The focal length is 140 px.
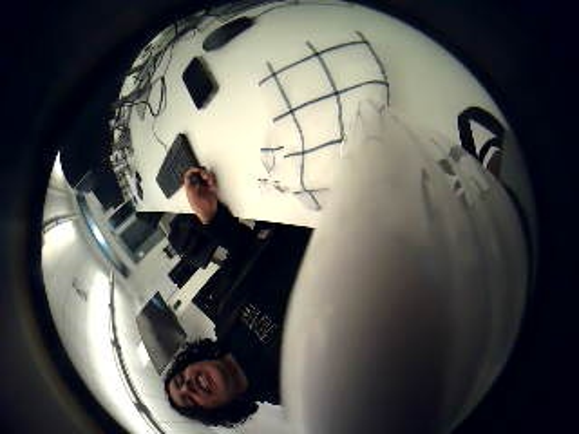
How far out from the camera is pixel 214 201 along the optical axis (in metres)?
0.324

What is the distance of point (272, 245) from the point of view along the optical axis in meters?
0.346

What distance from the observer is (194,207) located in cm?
29.0

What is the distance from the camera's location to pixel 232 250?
1.423ft

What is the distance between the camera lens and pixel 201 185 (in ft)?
0.937
